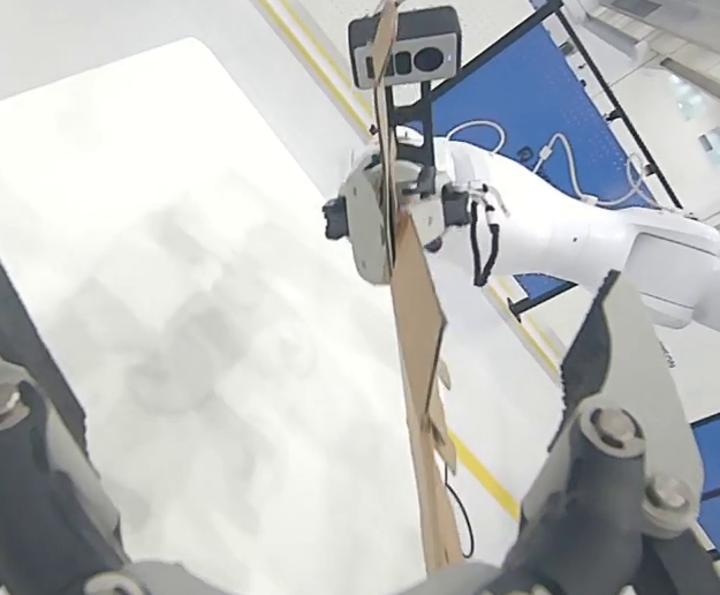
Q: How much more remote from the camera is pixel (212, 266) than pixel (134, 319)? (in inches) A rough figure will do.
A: About 4 inches further away.
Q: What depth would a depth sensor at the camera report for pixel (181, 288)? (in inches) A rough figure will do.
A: Approximately 18 inches.
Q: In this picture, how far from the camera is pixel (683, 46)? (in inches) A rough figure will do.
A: Pixel (683, 46) sits about 231 inches away.
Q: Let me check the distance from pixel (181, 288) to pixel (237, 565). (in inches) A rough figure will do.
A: Around 8 inches.
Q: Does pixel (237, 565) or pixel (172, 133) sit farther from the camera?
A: It's pixel (172, 133).
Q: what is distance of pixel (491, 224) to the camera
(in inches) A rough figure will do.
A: Somewhere near 17 inches.
